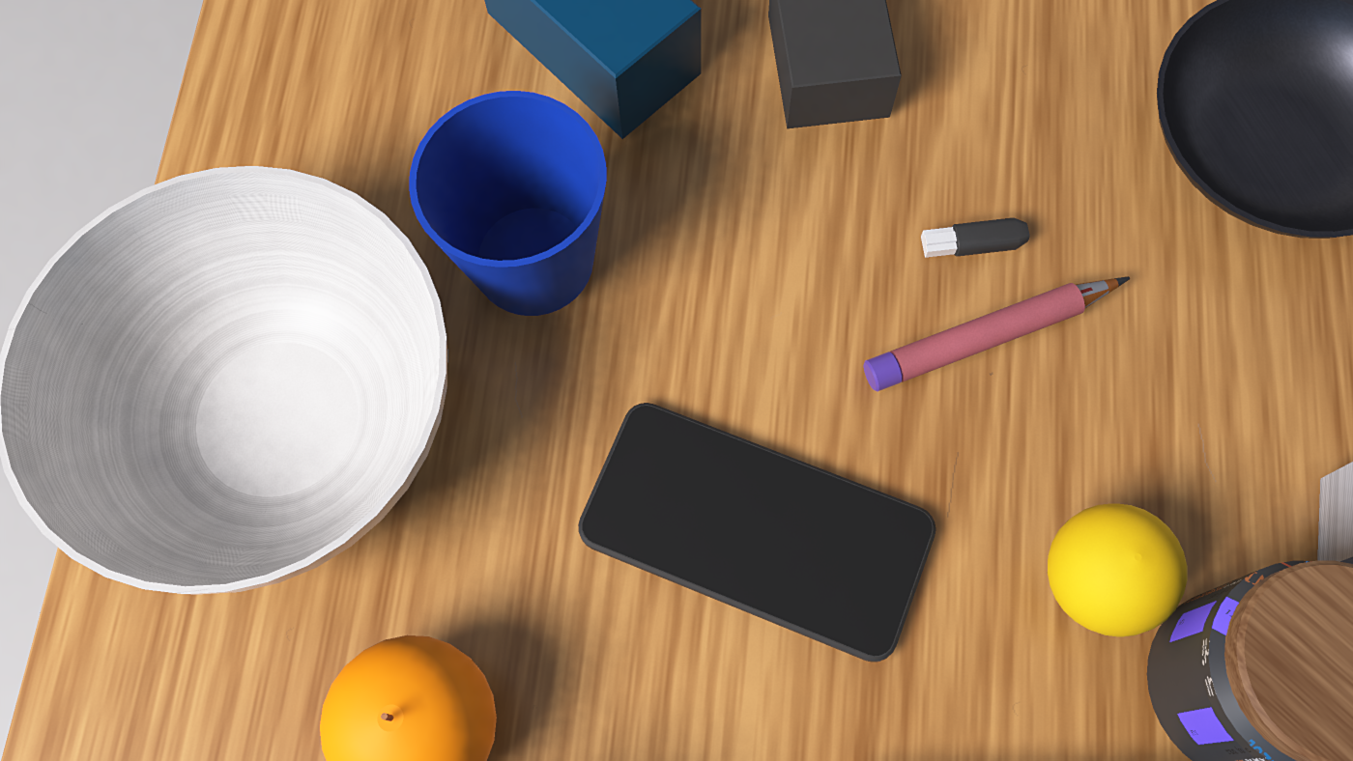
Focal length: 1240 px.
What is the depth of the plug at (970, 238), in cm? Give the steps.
Physical span ≈ 5.2 cm
Opposite edges: (922, 244), (1028, 232)
Span in pixels = √((1028 - 922)² + (244 - 232)²) = 107 px
Distance from the camera = focal length × physical span / span in pixels = 1240 × 5.2 / 107 = 60.3 cm
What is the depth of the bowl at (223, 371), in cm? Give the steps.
Physical span ≈ 18.7 cm
Opposite edges: (223, 168), (223, 592)
Span in pixels = 592 - 168 = 424 px
Distance from the camera = focal length × physical span / span in pixels = 1240 × 18.7 / 424 = 54.7 cm
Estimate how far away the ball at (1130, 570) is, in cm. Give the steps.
Physical span ≈ 5.5 cm
Opposite edges: (1048, 570), (1186, 570)
Span in pixels = 1186 - 1048 = 138 px
Distance from the camera = focal length × physical span / span in pixels = 1240 × 5.5 / 138 = 49.4 cm
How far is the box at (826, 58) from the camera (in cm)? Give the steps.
Physical span ≈ 5.8 cm
Opposite edges: (776, 64), (895, 51)
Span in pixels = √((895 - 776)² + (64 - 51)²) = 120 px
Distance from the camera = focal length × physical span / span in pixels = 1240 × 5.8 / 120 = 59.9 cm
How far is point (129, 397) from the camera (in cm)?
57.6
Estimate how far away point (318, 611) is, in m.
0.561
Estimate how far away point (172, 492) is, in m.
0.568
